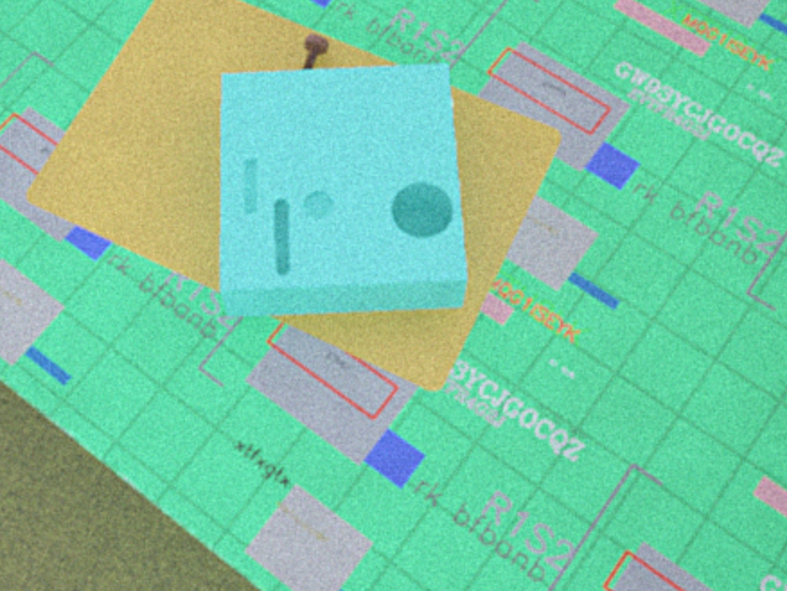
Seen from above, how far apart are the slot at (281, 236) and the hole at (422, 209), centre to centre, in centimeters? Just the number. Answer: 9.8
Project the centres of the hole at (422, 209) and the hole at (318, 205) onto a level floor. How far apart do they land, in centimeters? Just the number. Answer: 7.1
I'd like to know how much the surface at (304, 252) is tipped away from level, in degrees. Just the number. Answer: 0
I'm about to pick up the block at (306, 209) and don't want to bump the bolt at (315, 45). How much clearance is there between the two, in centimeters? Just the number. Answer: 0.8
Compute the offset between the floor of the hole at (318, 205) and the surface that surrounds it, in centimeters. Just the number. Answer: 0.7
